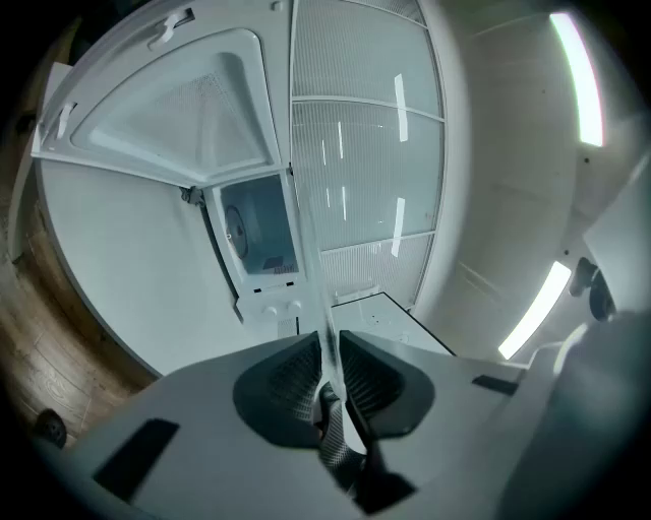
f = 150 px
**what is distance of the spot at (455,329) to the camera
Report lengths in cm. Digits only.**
189.5

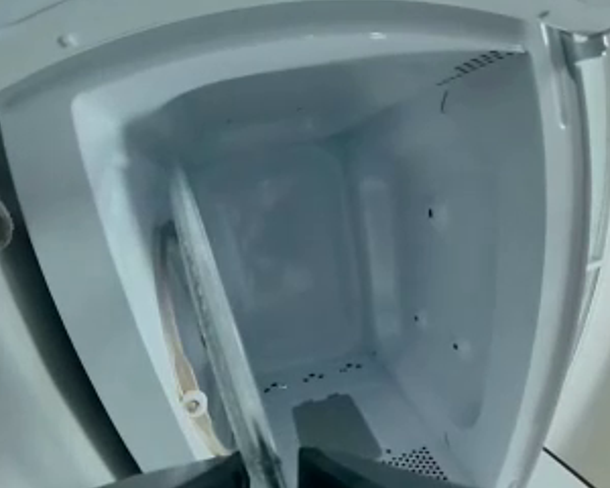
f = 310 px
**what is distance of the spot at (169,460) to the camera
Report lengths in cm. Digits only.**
10.5

